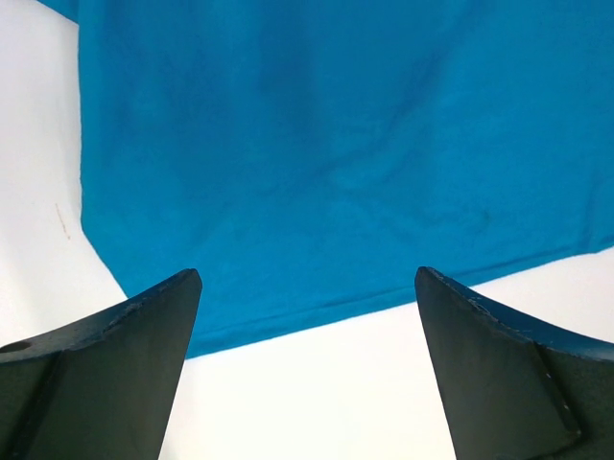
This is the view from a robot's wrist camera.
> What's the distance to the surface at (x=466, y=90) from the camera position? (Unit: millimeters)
204 mm.
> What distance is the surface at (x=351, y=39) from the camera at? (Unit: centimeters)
19.7 cm.
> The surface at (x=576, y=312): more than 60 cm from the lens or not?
No.
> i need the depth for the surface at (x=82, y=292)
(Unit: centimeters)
26.1 cm.
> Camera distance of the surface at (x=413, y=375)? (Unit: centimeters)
28.1 cm.
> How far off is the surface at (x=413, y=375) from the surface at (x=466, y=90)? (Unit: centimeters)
20.1 cm.
